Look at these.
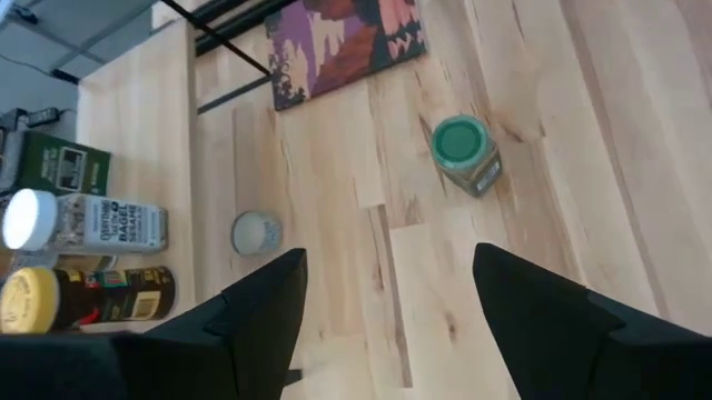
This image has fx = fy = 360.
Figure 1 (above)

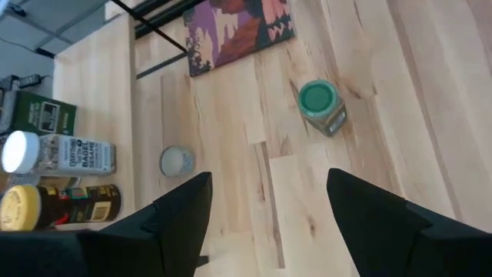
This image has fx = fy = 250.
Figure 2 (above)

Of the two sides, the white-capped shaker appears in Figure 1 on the left.
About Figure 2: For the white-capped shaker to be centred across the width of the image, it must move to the right.
